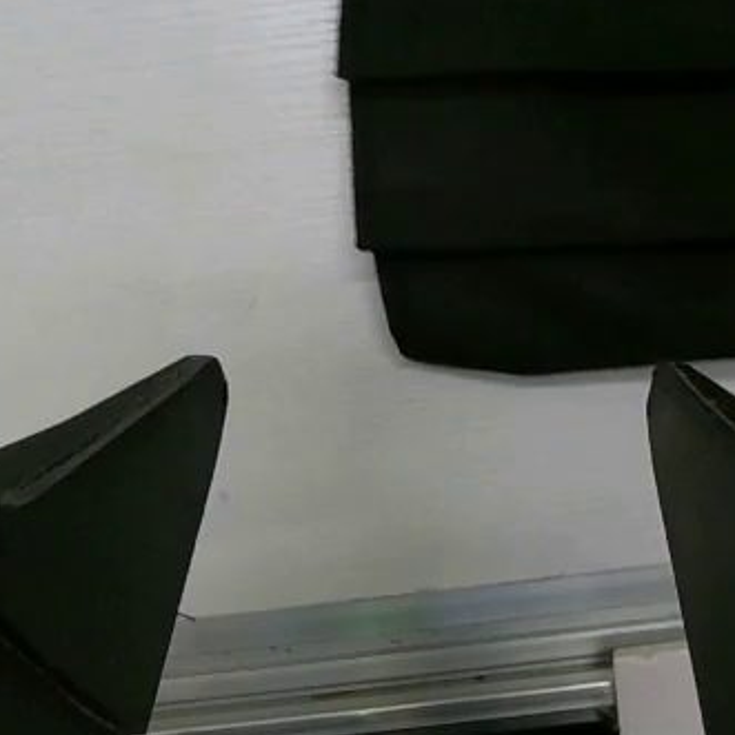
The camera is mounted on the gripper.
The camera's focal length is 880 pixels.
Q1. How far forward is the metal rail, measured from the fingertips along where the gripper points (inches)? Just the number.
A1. 0.7

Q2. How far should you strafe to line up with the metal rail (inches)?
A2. 0.5 left

